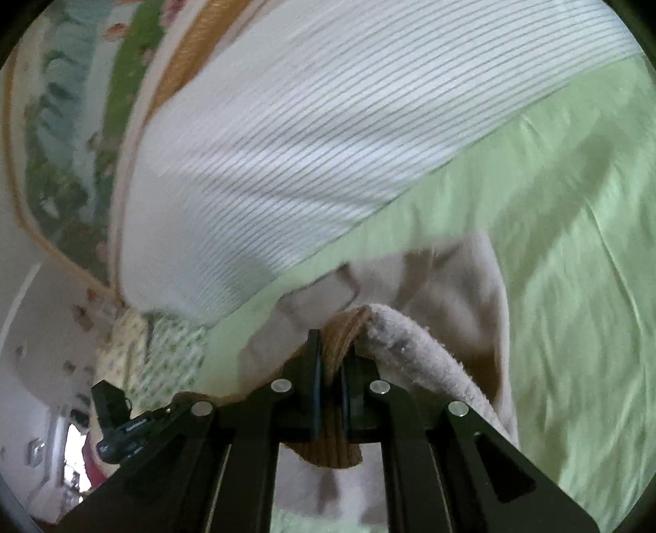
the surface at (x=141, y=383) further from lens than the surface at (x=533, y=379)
Yep.

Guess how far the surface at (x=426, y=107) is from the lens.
From the viewpoint of this photo, the surface at (x=426, y=107) is 22.3cm away.

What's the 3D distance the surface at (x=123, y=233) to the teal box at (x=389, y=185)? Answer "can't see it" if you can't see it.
can't see it

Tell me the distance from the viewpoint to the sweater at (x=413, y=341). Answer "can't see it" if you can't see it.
From where the picture was taken, the sweater at (x=413, y=341) is about 9.9cm away.

